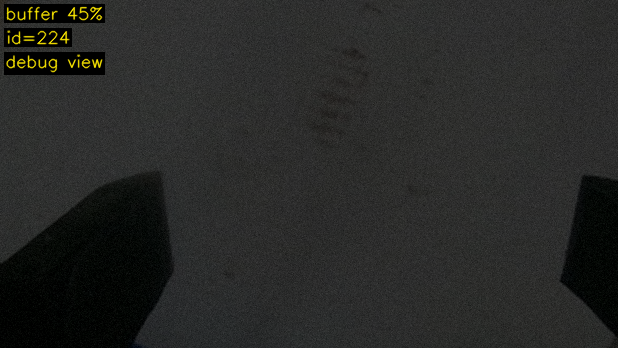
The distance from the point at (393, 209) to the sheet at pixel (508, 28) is 14.5 centimeters.
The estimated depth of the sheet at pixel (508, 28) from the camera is 30.9 centimeters.
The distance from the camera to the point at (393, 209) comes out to 31.9 centimeters.
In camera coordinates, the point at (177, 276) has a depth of 34.0 centimeters.
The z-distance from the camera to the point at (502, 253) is 30.9 centimeters.
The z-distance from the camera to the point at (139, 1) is 34.5 centimeters.
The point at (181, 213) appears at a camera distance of 34.0 centimeters.
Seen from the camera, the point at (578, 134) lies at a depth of 30.3 centimeters.
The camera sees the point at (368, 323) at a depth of 32.1 centimeters.
